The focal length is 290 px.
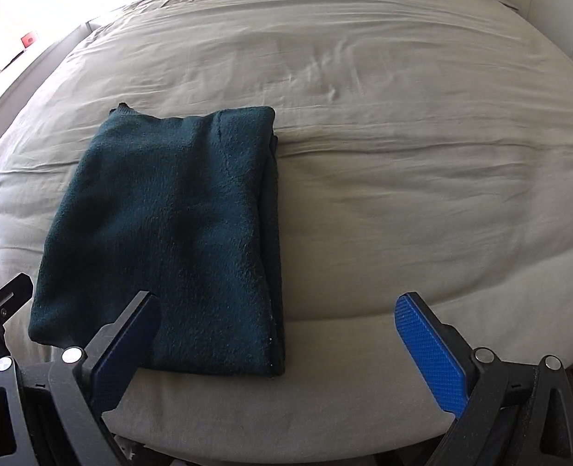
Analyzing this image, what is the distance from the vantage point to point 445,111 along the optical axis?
1.010 ft

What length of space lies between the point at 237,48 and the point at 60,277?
17.47 inches

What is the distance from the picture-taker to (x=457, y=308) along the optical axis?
0.19 m

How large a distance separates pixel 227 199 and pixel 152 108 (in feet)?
0.84

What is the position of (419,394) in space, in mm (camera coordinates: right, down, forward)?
(95, 116, 165)

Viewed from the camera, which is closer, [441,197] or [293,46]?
[441,197]

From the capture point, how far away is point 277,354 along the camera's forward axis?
0.16 metres

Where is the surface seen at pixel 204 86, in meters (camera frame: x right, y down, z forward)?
(-0.120, -0.213, 0.366)

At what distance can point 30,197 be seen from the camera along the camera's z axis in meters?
0.29

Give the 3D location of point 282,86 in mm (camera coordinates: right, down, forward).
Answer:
(-4, -195, 348)

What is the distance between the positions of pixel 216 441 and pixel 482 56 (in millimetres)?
712

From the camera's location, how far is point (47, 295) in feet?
0.57

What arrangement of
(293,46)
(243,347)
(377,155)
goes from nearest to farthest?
(243,347) → (377,155) → (293,46)

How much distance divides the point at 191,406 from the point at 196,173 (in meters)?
0.19

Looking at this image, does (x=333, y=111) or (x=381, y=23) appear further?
(x=381, y=23)

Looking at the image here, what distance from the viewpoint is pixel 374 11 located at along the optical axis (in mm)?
499

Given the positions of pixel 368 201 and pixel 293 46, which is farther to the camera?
pixel 293 46

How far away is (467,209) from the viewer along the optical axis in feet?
0.78

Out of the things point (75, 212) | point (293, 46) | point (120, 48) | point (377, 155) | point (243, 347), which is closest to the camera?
point (243, 347)

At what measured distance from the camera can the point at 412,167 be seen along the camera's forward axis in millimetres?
263

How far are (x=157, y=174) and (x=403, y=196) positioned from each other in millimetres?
223

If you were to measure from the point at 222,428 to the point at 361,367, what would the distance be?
10.7cm

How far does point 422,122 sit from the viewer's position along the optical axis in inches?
11.58
